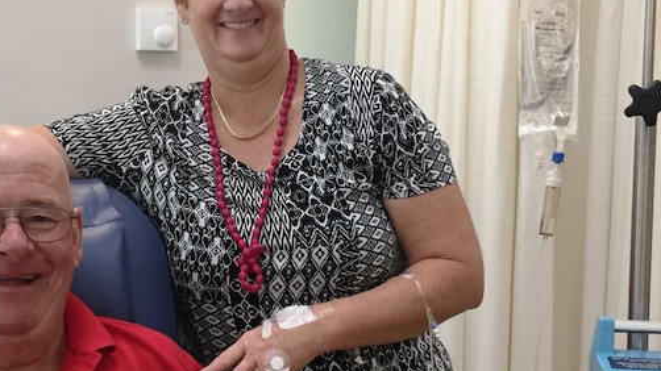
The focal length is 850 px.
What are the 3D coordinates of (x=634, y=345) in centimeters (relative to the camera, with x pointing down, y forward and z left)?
(27, 152, -51)

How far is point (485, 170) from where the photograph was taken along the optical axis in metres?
2.03

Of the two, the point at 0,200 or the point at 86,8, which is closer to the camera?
the point at 0,200

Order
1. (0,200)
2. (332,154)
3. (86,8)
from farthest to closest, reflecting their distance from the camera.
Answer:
1. (86,8)
2. (332,154)
3. (0,200)

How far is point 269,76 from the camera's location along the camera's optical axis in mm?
1514

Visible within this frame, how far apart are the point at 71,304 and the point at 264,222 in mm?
346

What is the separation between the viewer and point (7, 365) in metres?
1.26

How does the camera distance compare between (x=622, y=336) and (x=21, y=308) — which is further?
(x=622, y=336)

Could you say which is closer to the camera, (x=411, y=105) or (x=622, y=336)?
(x=411, y=105)

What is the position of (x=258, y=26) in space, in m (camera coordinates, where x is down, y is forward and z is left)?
(-0.27, 1.45, 0.12)

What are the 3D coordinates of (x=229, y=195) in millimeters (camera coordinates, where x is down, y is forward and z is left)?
(17, 1438, 173)

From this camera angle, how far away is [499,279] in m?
2.02

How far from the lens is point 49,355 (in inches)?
51.8

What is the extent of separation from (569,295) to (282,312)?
97 cm

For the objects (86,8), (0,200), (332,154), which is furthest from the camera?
(86,8)

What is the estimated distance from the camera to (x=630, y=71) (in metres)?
1.93

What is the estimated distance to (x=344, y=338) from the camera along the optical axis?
1359 millimetres

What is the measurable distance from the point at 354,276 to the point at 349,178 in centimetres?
17

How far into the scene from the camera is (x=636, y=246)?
1.42 m

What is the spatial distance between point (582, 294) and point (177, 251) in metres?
1.07

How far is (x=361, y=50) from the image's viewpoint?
8.07 feet

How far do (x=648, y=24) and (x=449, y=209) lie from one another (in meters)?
0.43

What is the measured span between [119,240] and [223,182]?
21 centimetres
